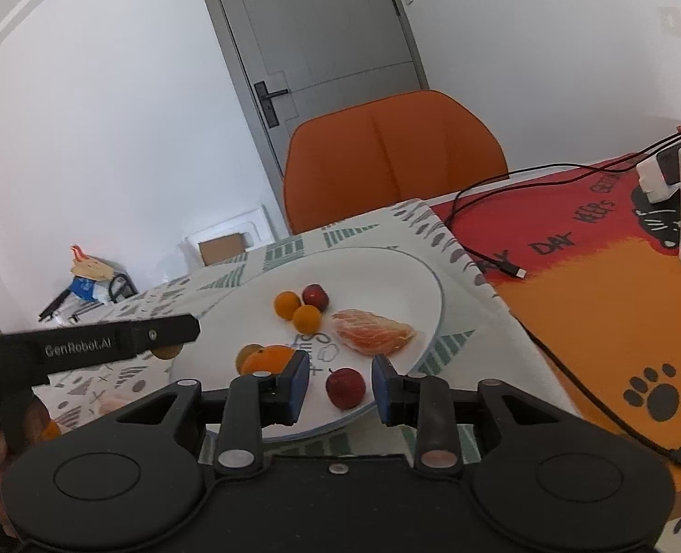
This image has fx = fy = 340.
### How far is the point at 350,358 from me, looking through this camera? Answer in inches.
9.3in

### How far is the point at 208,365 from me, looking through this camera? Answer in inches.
9.8in

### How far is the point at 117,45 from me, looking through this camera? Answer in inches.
46.9in

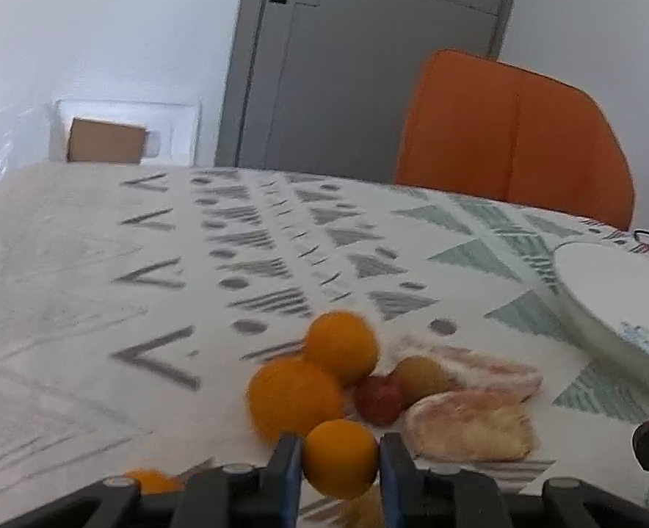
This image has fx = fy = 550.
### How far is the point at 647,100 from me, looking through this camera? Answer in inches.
43.6in

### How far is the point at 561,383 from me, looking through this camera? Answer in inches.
11.9in

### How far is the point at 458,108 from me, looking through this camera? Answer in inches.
31.5in

